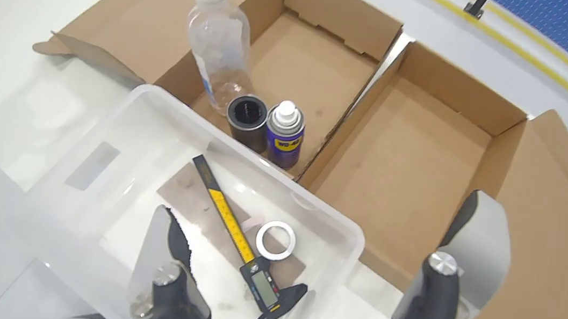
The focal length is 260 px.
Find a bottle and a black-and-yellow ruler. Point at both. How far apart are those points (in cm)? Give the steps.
Bottle: at (217, 27), depth ~ 25.1 cm
Black-and-yellow ruler: at (274, 302), depth ~ 29.9 cm
Offset across the image ~ 29.8 cm
Depth offset = 29.9 - 25.1 = 4.8 cm
Straight-line distance = sqrt(offset across the image**2 + depth offset**2) = sqrt(29.8**2 + 4.8**2) = 30.2 cm
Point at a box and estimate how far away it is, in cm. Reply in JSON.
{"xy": [429, 135], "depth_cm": 41.6}
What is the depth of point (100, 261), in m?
0.30
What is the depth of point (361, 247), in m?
0.25
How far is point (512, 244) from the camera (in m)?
0.32
